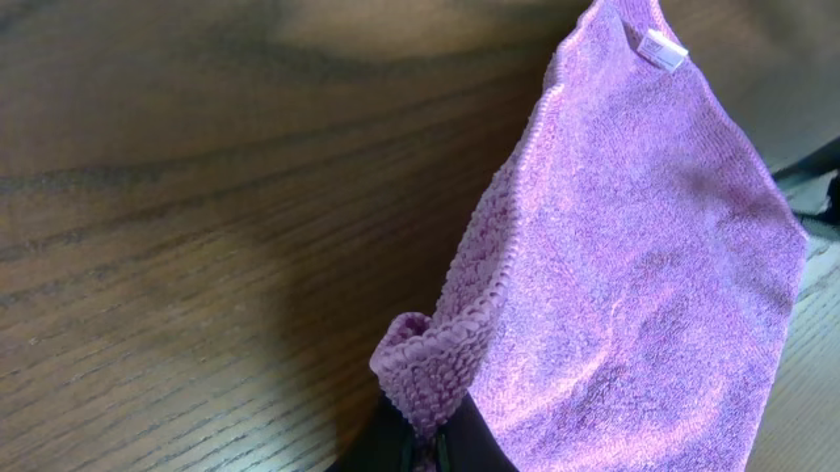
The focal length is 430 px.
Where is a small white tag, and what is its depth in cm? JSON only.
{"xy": [660, 50], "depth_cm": 22.2}
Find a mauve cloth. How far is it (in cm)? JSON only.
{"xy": [605, 329], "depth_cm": 20.3}
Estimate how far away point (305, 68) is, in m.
0.166
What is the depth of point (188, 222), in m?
0.150
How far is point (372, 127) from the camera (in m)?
0.174
